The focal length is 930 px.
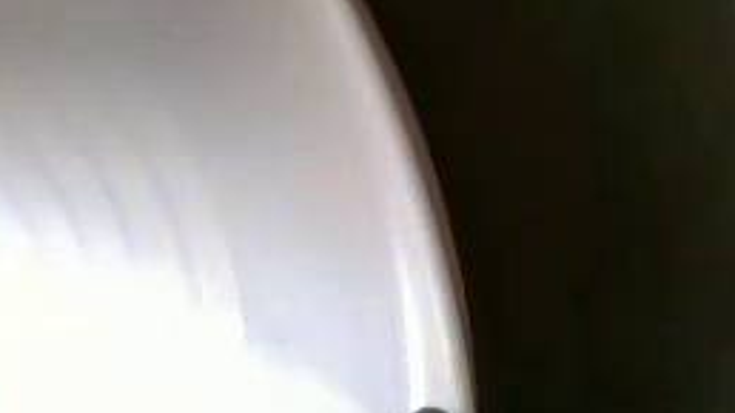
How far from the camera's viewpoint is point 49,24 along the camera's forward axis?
4.47 inches

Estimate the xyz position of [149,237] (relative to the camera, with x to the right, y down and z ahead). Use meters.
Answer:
(-0.026, 0.003, 0.115)

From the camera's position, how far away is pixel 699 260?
0.09 m

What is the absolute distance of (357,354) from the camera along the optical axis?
0.10 meters

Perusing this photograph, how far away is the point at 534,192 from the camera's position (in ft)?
0.32

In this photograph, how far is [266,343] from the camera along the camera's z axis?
0.11 meters

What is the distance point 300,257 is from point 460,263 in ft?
0.06

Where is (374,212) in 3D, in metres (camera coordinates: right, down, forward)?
(0.001, 0.000, 0.099)

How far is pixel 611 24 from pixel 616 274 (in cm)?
2.6

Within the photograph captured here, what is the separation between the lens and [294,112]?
101mm

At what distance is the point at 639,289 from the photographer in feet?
0.31

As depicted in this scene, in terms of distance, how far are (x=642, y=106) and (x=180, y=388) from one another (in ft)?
0.21

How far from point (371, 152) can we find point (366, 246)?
10 mm

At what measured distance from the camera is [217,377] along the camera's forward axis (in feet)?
0.38

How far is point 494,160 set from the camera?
99 mm

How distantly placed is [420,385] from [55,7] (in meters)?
0.06

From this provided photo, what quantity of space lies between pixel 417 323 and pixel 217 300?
26mm

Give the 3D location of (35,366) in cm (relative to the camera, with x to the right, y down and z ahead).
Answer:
(-4.3, 2.1, 12.9)
